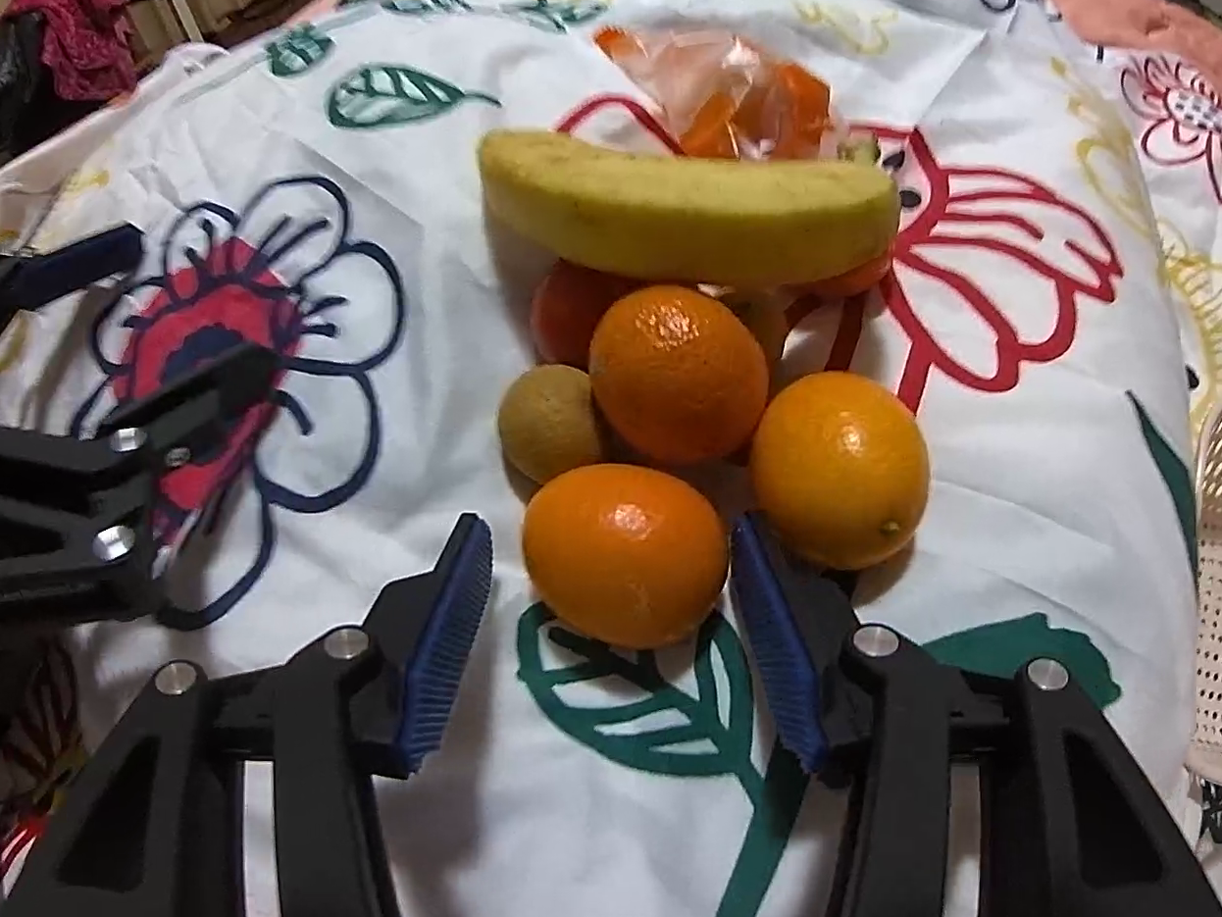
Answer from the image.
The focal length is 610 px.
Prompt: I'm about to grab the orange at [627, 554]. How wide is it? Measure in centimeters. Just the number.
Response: 4.2

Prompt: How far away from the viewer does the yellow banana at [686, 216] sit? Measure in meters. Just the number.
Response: 0.122

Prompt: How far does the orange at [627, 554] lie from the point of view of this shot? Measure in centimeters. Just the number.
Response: 10.9

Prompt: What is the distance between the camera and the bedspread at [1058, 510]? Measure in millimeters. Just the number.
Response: 108

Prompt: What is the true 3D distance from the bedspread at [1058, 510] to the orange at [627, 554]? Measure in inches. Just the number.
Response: 3.9

